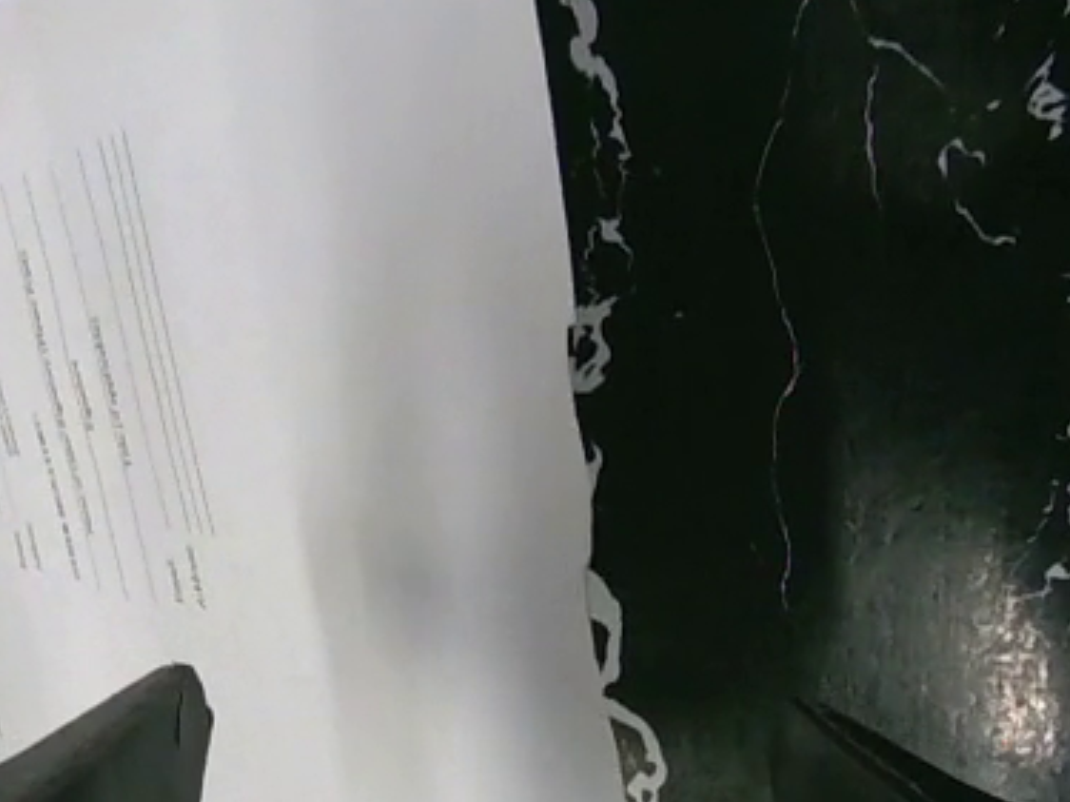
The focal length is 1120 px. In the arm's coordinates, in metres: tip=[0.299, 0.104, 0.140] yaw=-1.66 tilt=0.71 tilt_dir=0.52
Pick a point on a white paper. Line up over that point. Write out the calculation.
White paper: at (201, 235)
Where the gripper would land: (722, 505)
Gap right in the picture ≈ -0.138 m
Gap up in the picture ≈ 0.060 m
Picture right, in the arm's axes = (cos(yaw), sin(yaw)) = (cos(-1.66), sin(-1.66)) = (-0.089, -0.996)
Picture up, in the arm's axes = (-sin(yaw), cos(yaw)) = (0.996, -0.089)
Move = gap right · picture right + gap up · picture up = -0.138 · (-0.089, -0.996) + 0.060 · (0.996, -0.089) = (0.072, 0.132) m
Target = tip + move = (0.299, 0.104) + (0.072, 0.132) = (0.371, 0.236) m
Length of the move = √(0.072² + 0.132²) = 0.150 m
Lined up to begin with (within 0.02 m)? 0.150 ≥ 0.02, so no
